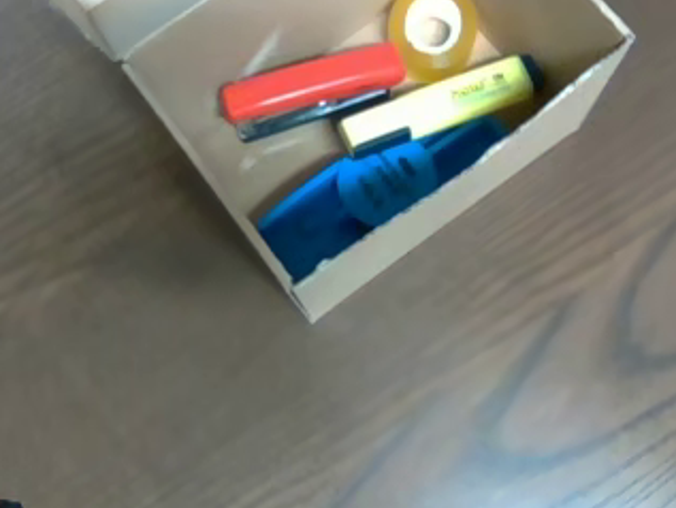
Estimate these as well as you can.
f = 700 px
true distance the point at <549, 299> to the point at <619, 425> (inches) = 3.0
estimated depth of the point at <549, 299> (inches) = 14.9
the point at <529, 71> distance from lens (inches) = 15.2
the point at <282, 218> camera range (inches) = 15.0
camera-to-point at <600, 270> distance (inches) = 15.0
the point at <619, 425> camera range (inches) = 14.1
